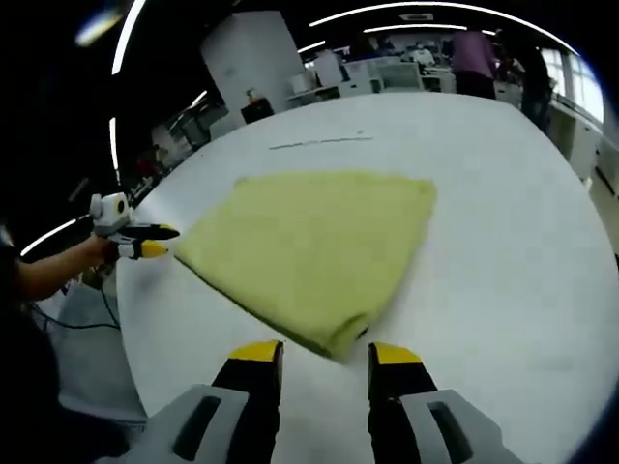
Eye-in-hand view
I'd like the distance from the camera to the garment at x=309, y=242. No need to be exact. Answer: approximately 20 centimetres
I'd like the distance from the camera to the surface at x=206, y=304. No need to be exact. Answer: approximately 20 centimetres
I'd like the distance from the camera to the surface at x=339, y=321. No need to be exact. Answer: approximately 14 centimetres
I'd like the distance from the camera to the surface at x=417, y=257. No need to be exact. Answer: approximately 16 centimetres
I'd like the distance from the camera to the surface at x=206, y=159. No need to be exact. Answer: approximately 86 centimetres
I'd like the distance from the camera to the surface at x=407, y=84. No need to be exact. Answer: approximately 143 centimetres
